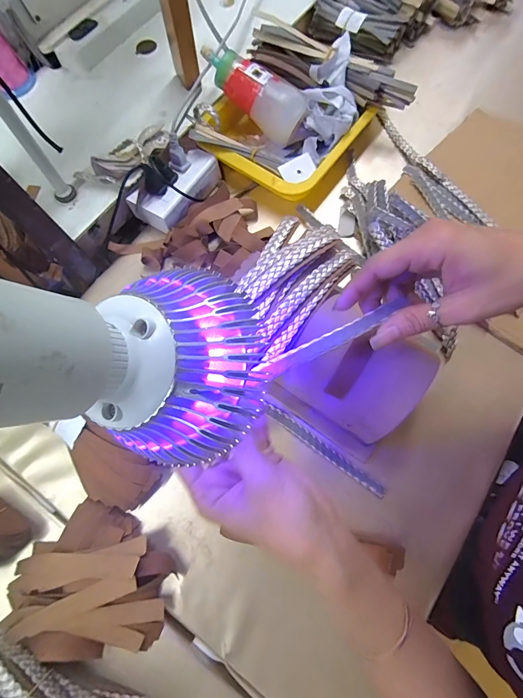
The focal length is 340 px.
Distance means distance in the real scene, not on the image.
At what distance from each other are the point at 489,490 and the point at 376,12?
701 millimetres

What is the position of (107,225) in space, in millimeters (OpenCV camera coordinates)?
(-208, -168, 454)

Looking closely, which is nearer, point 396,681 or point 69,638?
point 396,681

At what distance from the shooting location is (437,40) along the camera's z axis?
0.544 metres

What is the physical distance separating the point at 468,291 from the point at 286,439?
0.242 metres

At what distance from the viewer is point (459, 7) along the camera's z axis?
53.7cm

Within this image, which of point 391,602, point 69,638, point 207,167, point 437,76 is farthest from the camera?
point 437,76

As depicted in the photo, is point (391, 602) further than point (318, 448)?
No

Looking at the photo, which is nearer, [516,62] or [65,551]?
[65,551]

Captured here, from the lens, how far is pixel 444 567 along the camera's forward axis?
0.346 metres

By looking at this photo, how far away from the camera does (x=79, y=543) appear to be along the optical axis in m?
0.336

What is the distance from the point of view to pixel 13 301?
0.076m

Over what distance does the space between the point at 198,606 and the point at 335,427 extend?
0.225 meters

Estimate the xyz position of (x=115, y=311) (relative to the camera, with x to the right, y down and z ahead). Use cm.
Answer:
(-5.2, -1.3, 12.0)

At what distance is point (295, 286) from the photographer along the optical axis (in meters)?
0.304

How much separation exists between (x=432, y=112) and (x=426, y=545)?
0.589 m

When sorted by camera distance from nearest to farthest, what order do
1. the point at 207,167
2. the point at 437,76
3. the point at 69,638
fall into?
the point at 69,638
the point at 207,167
the point at 437,76

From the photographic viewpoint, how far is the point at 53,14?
51.4 cm

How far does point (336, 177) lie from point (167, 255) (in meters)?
0.270

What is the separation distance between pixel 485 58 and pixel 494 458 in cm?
62.7

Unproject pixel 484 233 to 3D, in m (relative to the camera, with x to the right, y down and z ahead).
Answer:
(0.133, -0.069, 0.200)

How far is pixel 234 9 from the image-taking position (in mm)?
550

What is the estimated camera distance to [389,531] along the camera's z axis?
352 mm
